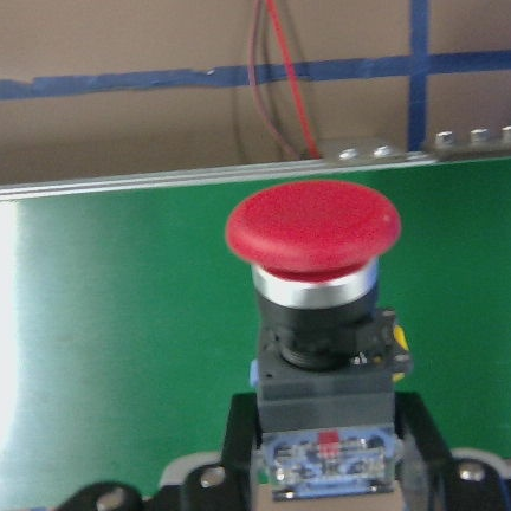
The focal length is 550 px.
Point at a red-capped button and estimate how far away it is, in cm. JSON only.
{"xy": [314, 230], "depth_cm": 13.2}
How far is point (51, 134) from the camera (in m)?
0.28
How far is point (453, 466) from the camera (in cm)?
11.5
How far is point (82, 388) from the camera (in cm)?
24.6
